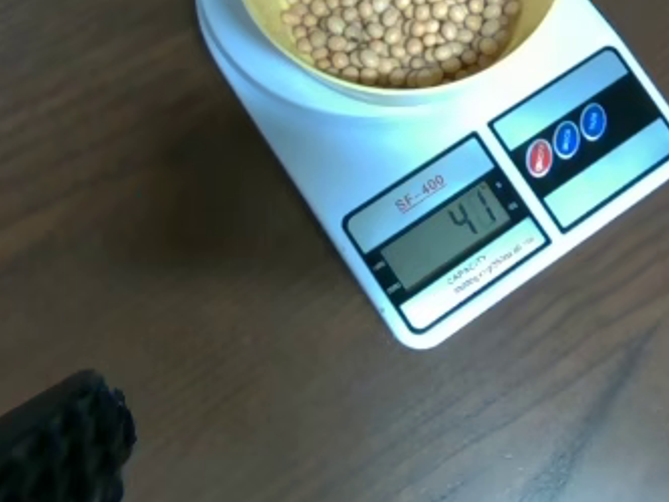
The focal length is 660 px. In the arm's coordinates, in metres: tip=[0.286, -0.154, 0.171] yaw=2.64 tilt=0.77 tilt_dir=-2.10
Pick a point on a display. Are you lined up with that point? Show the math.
Display: pixel (450, 232)
Where the gripper would land, going straight down: (388, 393)
Gap right in the image ≈ 0.024 m
Gap up in the image ≈ 0.062 m
Image right, in the arm's axes = (cos(yaw), sin(yaw)) = (cos(2.64), sin(2.64)) = (-0.877, 0.481)
Image up, in the arm's axes = (-sin(yaw), cos(yaw)) = (-0.481, -0.877)
Move = gap right * image right + gap up * image up = 0.024 * (-0.877, 0.481) + 0.062 * (-0.481, -0.877) = (-0.051, -0.043) m
Target = tip + move = (0.286, -0.154) + (-0.051, -0.043) = (0.235, -0.197) m
Distance to move = sqrt((-0.051)^2 + (-0.043)^2) = 0.067 m
Lined up (within 0.02 m)? 0.067 >= 0.02, so no
